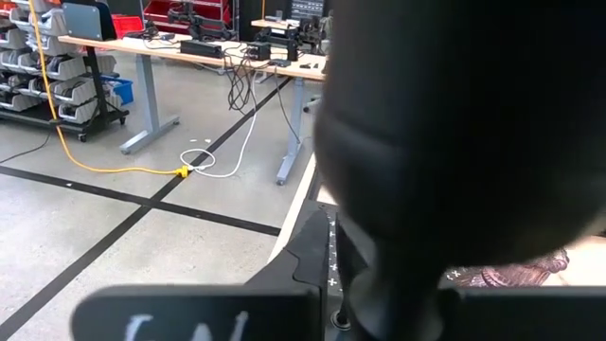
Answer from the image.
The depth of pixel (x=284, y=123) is 3.12 m.
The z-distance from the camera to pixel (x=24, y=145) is 2.22 m.
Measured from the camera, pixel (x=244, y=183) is 2.13 m away.
